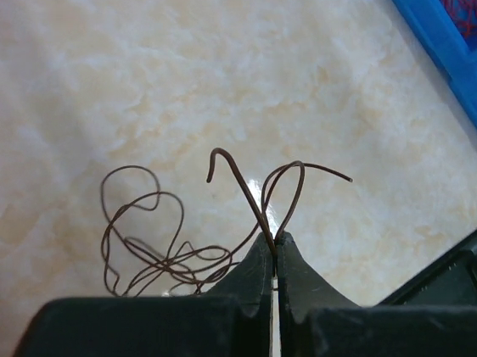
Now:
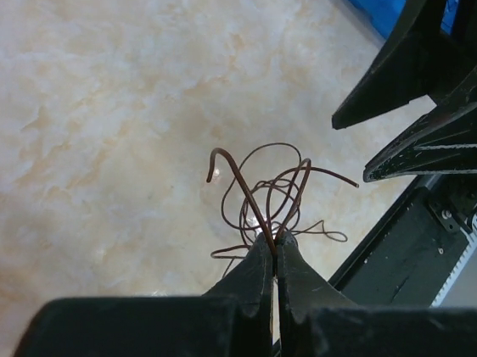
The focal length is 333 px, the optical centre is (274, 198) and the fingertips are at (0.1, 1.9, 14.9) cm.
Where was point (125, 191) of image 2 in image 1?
[194, 184]
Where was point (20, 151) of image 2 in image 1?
[117, 128]
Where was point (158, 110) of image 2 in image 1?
[240, 120]
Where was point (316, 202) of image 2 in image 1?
[362, 239]
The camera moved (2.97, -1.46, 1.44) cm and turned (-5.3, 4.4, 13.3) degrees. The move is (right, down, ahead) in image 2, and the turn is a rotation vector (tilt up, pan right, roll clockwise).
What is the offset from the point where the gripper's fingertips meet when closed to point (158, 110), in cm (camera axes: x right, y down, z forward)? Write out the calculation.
In image 1: (240, 120)
Lens distortion: small
Without the rotation = (240, 120) rotated by (5.3, -4.4, -13.3) degrees = (191, 99)
Parallax in x = 191 - 158 = 33 px
Pixels from centre = 191 - 274 = -83 px
Depth = (focal length * move right - pixels from centre * move ahead) / parallax = (333 * 2.97 - (-83) * 1.44) / 33 = (989.01 - (-119.52)) / 33 = 1108.53 / 33 = 33.6 cm
Right of the camera = (x - centre x) * depth / focal length = (158 - 274) * 33.6 / 333 = -11.7 cm
Down from the camera = (y - centre y) * depth / focal length = (110 - 198) * 33.6 / 333 = -8.9 cm
Offset = (right, down, depth) - fingertips = (-11.7, -8.9, 33.6) - (0.1, 1.9, 14.9) = (-11.8, -10.8, 18.7) cm
Between the fingers? no
